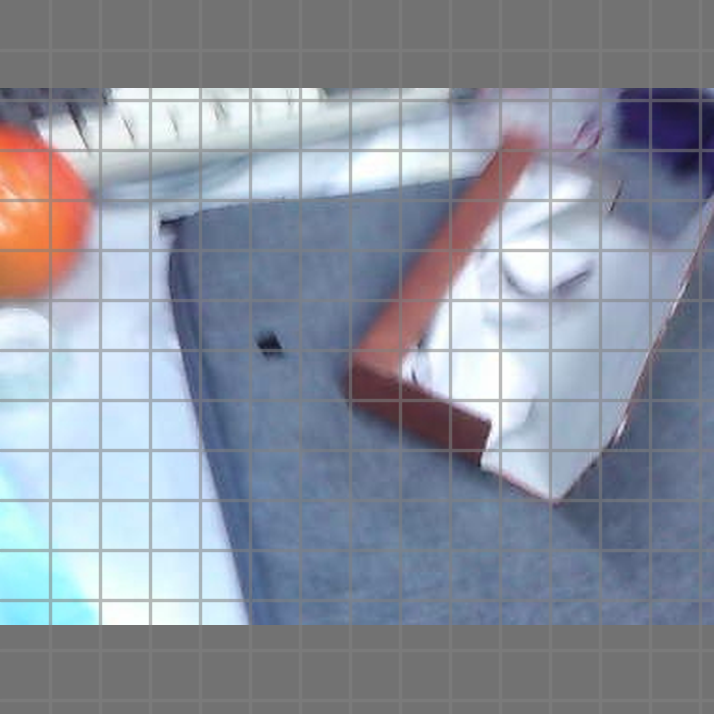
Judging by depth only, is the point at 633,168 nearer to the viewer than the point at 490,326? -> No
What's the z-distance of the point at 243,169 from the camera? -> 48 centimetres
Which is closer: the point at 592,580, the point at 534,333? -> The point at 592,580
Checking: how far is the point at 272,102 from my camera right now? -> 47 centimetres
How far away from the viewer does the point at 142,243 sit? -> 44 centimetres
